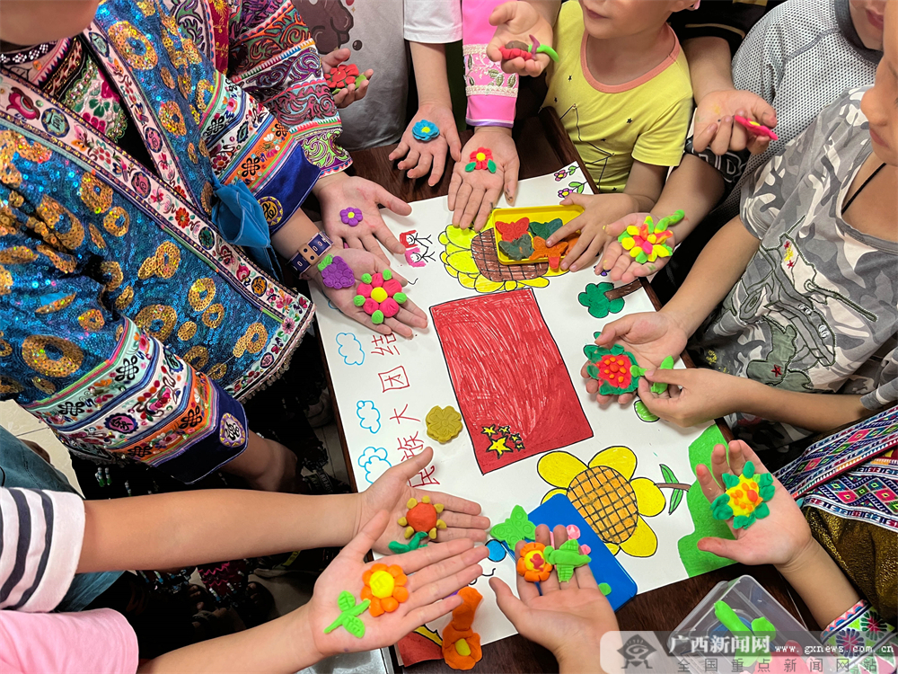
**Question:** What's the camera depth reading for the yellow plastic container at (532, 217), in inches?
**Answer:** Around 30.0 inches

